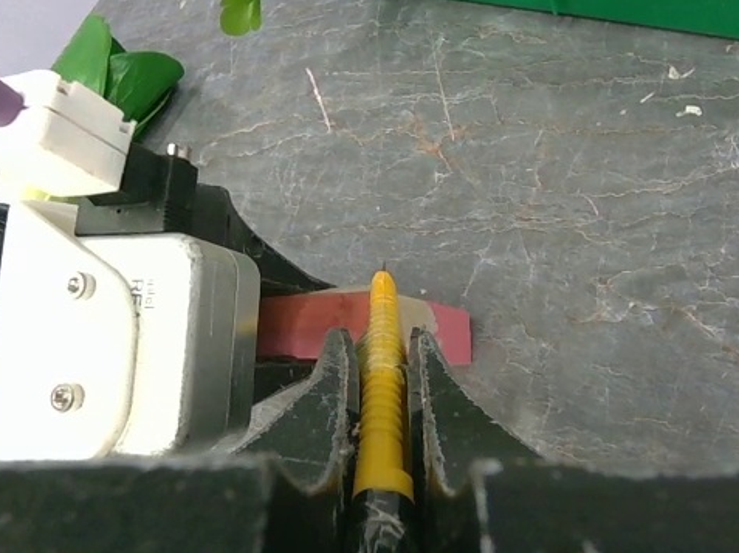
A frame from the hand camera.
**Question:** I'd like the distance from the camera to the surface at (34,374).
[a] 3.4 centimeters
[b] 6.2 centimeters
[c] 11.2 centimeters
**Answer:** [c] 11.2 centimeters

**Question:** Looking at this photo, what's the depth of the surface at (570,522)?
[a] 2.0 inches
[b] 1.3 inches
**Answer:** [b] 1.3 inches

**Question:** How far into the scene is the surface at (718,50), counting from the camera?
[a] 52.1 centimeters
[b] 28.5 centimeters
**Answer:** [b] 28.5 centimeters

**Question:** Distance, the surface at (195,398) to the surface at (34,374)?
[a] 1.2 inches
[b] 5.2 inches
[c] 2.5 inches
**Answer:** [a] 1.2 inches

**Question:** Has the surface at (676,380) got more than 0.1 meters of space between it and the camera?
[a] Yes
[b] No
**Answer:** [a] Yes

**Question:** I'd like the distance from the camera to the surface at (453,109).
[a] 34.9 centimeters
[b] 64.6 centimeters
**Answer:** [a] 34.9 centimeters

